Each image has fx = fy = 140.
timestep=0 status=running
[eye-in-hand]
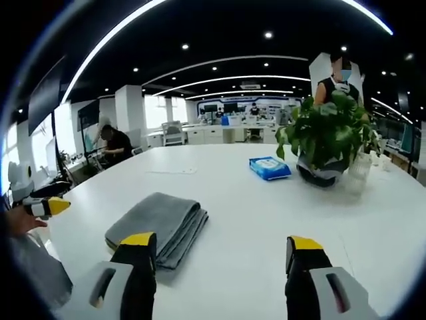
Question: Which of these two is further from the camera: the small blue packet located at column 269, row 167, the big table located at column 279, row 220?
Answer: Of the small blue packet located at column 269, row 167 and the big table located at column 279, row 220, the one with the larger depth is the small blue packet.

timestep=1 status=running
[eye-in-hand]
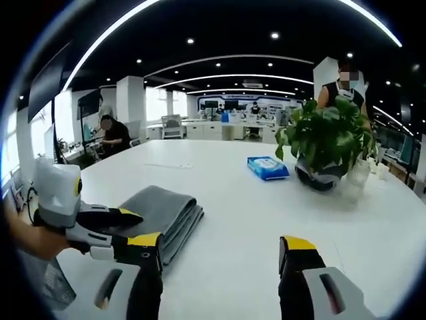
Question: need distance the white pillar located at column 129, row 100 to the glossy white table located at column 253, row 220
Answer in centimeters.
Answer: Measured point to point, the white pillar located at column 129, row 100 and the glossy white table located at column 253, row 220 are 446.7 centimetres apart.

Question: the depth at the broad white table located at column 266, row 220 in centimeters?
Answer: From the viewpoint of this photo, the broad white table located at column 266, row 220 is 28.5 centimetres away.

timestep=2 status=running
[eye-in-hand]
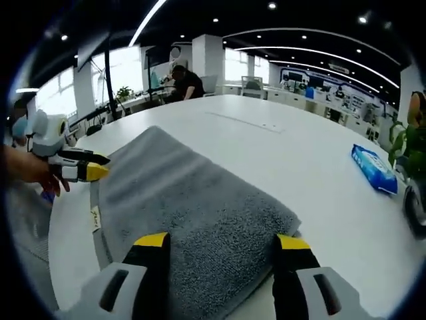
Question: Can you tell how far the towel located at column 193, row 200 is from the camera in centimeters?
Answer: In this image, the depth of the towel located at column 193, row 200 is roughly 14.1 centimetres.

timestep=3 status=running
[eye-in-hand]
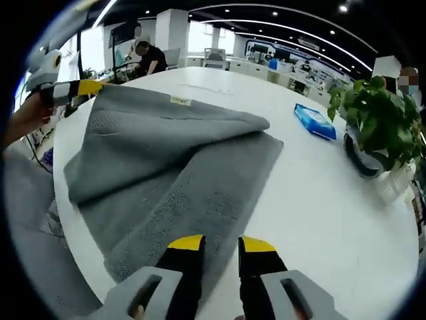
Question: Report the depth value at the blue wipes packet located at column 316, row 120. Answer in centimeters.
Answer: Looking through the camera, the blue wipes packet located at column 316, row 120 is about 33.1 centimetres away.

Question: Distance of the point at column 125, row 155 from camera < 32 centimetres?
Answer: Yes

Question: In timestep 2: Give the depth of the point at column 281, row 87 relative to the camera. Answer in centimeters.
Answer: The point at column 281, row 87 sits 458.2 centimetres from the camera.

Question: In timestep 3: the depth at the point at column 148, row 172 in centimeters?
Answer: The point at column 148, row 172 lies at roughly 17.1 centimetres from the camera.

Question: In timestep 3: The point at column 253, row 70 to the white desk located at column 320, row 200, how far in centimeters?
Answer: As the crow flies, the point at column 253, row 70 to the white desk located at column 320, row 200 is 269.6 centimetres.

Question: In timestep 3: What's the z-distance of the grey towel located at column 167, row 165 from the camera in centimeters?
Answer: From where the picture was taken, the grey towel located at column 167, row 165 is about 18.5 centimetres away.

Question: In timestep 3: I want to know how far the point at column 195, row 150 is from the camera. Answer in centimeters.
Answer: The point at column 195, row 150 is at a depth of 19.8 centimetres.

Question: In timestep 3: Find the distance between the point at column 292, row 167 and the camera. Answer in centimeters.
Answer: Measured from the camera, the point at column 292, row 167 is 22.4 centimetres away.

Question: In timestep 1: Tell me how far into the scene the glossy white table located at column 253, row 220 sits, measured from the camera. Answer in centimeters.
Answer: Relative to the camera, the glossy white table located at column 253, row 220 sits at a depth of 28.8 centimetres.

